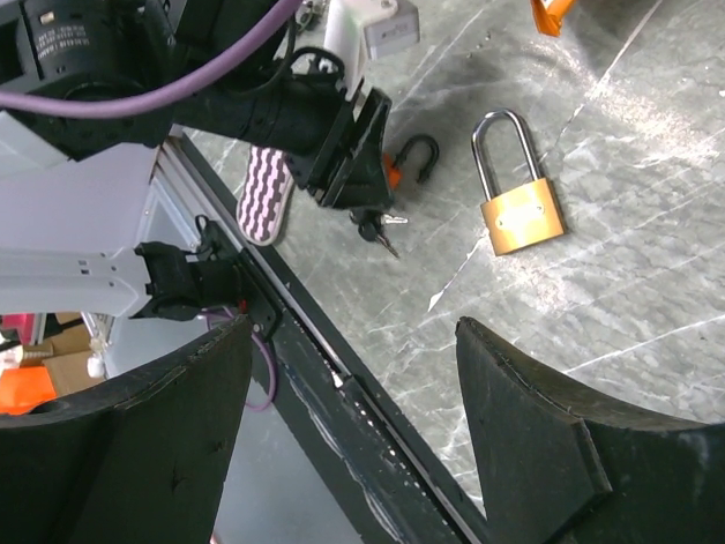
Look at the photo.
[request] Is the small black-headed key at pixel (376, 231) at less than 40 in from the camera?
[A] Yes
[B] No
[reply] [A] Yes
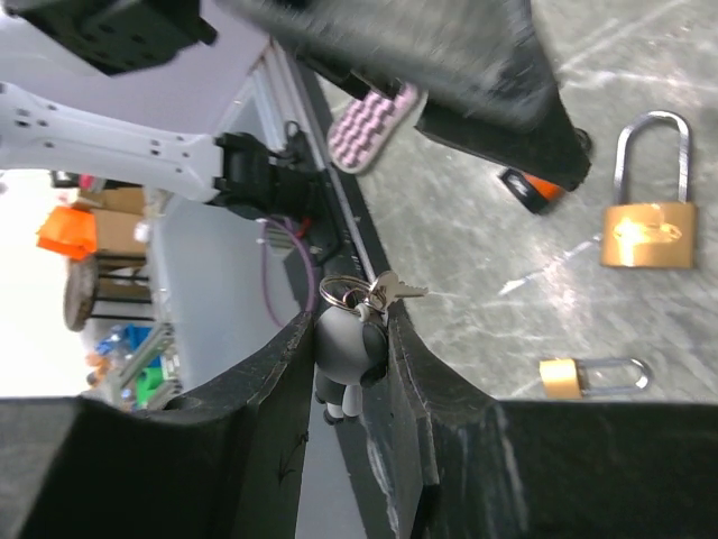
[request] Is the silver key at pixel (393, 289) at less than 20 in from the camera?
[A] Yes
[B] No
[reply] [A] Yes
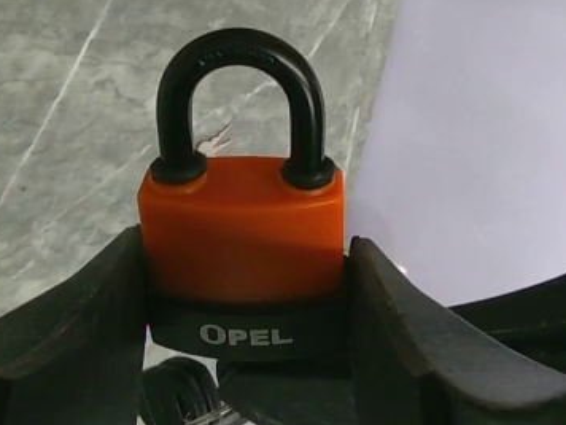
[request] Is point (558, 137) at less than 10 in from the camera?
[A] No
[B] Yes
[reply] [A] No
